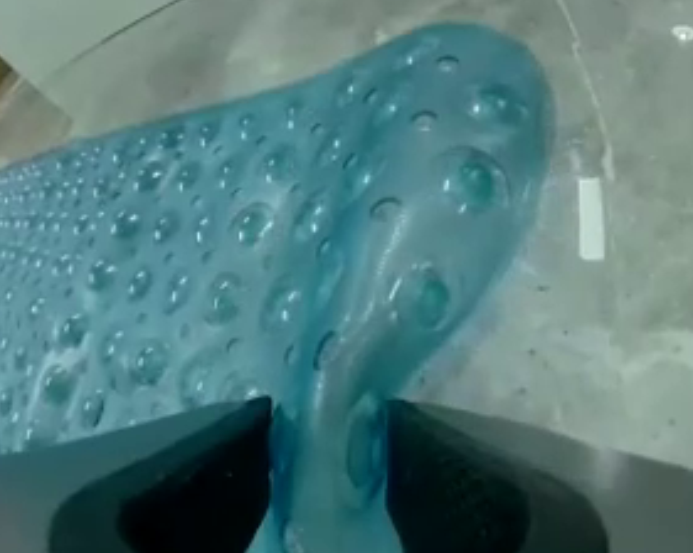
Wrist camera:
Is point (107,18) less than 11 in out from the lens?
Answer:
no
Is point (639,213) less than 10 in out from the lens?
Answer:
yes
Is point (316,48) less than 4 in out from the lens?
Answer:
no
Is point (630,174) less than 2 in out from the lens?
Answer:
no
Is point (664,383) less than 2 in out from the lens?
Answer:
no
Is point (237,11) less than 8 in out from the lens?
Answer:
no
